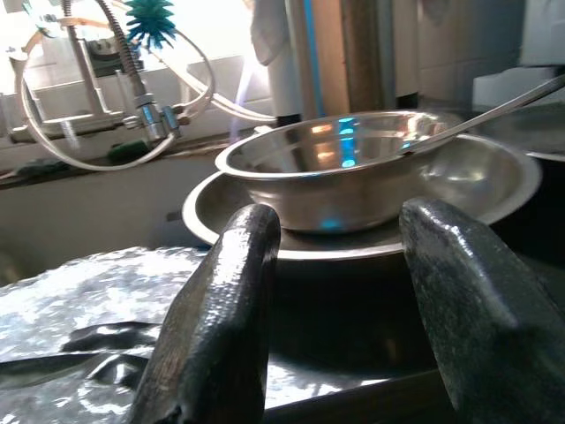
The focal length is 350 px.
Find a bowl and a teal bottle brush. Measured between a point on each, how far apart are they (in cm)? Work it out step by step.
Bowl: at (334, 176), depth ≈ 15.7 cm
Teal bottle brush: at (152, 26), depth ≈ 38.8 cm
Offset across the image ≈ 25.0 cm
Depth offset = 38.8 − 15.7 = 23.1 cm
Straight-line distance = √(offset across the image² + depth offset²) = √(25.0² + 23.1²) = 34.0 cm
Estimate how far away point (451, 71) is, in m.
0.593
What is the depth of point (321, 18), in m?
0.343
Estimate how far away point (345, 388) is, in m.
0.121
